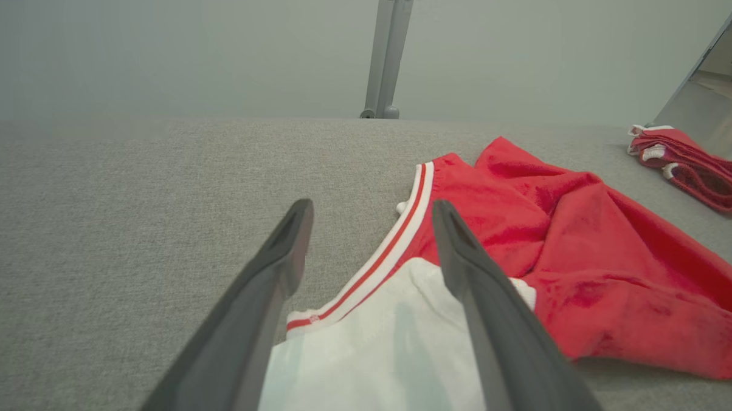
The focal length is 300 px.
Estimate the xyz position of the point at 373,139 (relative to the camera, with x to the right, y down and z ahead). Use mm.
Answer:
(9, -74, 325)

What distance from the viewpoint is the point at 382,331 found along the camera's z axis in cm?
13.3

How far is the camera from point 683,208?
0.307m

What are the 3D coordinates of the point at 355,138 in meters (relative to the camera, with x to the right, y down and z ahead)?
(-0.011, -0.074, 0.322)

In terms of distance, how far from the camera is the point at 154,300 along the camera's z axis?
155mm

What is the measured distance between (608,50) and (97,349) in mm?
1107

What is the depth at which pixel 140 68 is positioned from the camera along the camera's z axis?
0.519 m

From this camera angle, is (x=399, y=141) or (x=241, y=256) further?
(x=399, y=141)

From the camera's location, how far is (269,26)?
20.81 inches

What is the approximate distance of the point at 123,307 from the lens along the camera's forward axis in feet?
0.492

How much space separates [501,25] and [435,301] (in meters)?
0.737

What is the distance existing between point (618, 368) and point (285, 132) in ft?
1.057

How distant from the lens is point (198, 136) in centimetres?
28.3

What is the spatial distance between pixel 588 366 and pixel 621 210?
0.138m

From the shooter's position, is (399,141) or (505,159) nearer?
(505,159)

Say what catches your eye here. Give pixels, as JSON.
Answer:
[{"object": "white sleeve", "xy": [375, 360]}]

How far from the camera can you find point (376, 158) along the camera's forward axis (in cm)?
28.9
